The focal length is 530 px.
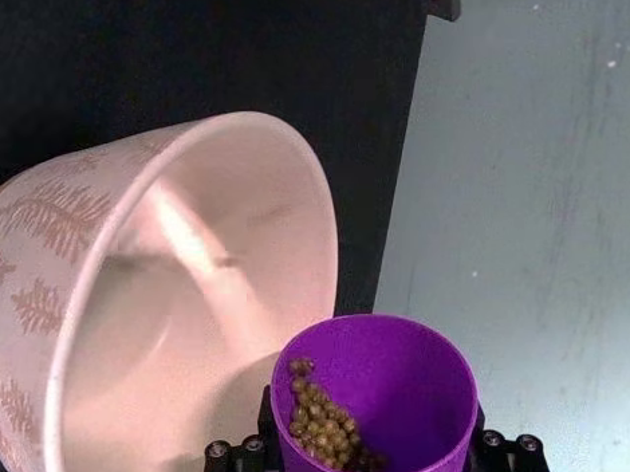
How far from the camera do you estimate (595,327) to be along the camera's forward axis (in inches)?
26.80

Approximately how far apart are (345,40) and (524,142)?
0.468 metres

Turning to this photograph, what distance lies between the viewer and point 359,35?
38.8cm

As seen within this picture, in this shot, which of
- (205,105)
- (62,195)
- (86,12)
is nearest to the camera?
(62,195)

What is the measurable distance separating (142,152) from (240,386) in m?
0.123

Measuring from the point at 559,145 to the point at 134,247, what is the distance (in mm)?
672

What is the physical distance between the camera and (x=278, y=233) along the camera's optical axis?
219 mm

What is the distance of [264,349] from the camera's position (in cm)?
22.5

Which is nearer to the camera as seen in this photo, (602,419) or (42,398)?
(42,398)

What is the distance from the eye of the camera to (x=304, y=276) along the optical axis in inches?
8.80

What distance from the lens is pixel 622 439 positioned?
0.656 metres

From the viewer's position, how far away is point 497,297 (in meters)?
0.736

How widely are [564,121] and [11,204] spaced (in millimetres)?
737

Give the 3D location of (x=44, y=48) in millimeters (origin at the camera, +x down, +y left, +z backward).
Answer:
(-62, 89, -173)

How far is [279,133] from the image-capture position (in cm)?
16.7

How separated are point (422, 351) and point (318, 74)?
0.233 meters

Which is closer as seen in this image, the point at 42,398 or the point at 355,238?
the point at 42,398

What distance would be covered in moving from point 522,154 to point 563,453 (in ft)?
1.323

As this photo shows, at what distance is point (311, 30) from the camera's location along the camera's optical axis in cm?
32.6

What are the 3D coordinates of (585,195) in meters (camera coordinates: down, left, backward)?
(-0.055, -0.368, -0.702)

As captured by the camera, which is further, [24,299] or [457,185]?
[457,185]

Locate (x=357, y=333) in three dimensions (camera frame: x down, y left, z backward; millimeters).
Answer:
(30, -13, -162)

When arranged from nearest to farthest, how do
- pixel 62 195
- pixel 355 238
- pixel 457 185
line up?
pixel 62 195
pixel 355 238
pixel 457 185
